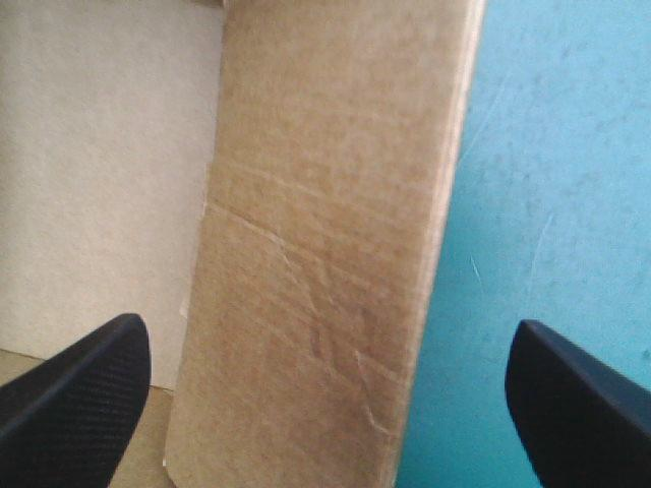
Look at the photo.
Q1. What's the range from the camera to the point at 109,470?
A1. about 10.3 cm

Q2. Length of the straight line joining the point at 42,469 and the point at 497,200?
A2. about 17.7 cm

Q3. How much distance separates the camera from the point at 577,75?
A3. about 19.3 cm

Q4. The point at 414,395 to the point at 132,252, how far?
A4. about 14.4 cm

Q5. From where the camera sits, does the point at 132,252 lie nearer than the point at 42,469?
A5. nope

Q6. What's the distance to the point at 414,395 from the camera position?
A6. about 22.5 cm

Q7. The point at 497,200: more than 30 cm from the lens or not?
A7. nope

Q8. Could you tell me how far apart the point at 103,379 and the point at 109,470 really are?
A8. about 2.0 cm

